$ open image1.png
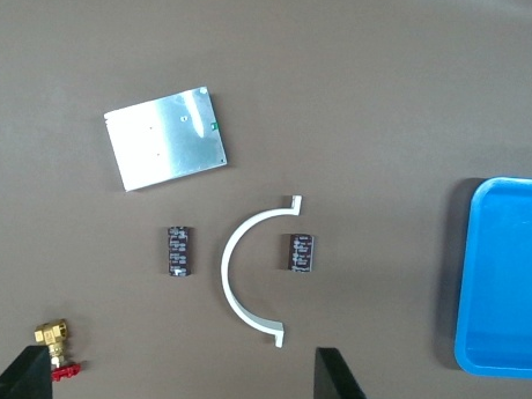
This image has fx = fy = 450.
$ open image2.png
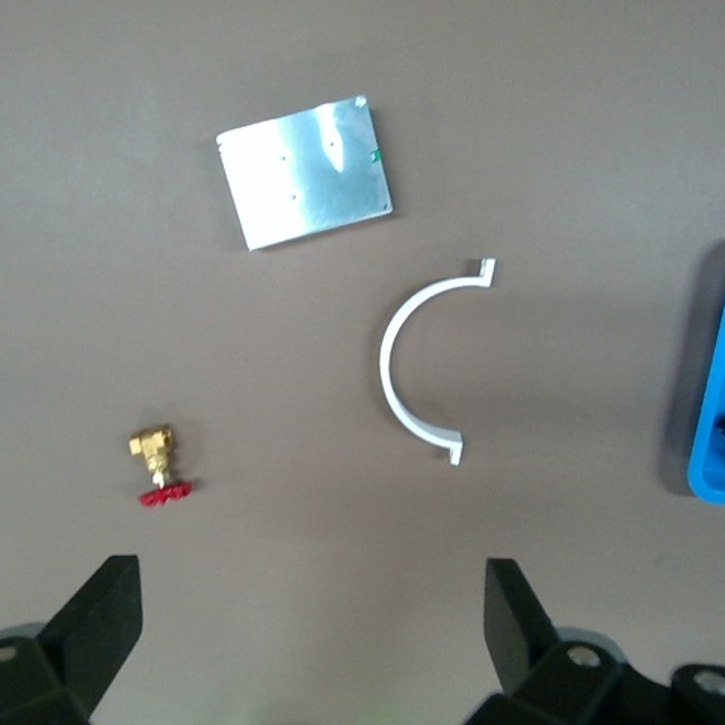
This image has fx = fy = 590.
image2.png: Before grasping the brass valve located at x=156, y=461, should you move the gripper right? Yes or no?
No.
